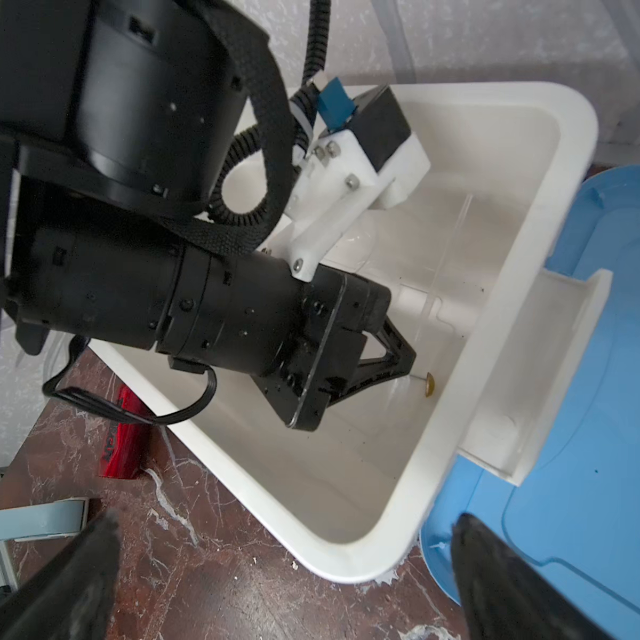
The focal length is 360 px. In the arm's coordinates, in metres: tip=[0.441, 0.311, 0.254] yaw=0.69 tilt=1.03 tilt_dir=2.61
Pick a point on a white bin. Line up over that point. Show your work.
White bin: at (474, 91)
Going straight down, the gripper lands at: (361, 523)
Gap right in the picture: about 0.085 m
Gap up in the picture: about 0.191 m
Picture right, in the arm's axes = (cos(yaw), sin(yaw)) = (cos(0.69), sin(0.69)) = (0.771, 0.637)
Picture up, in the arm's axes = (-sin(yaw), cos(yaw)) = (-0.637, 0.771)
Move = gap right * picture right + gap up * picture up = 0.085 * (0.771, 0.637) + 0.191 * (-0.637, 0.771) = (-0.056, 0.201) m
Goal = tip + move = (0.441, 0.311) + (-0.056, 0.201) = (0.385, 0.512) m
Length of the move = sqrt((-0.056)^2 + 0.201^2) = 0.209 m
Lined up before moving (within 0.02 m)? 0.209 >= 0.02, so no
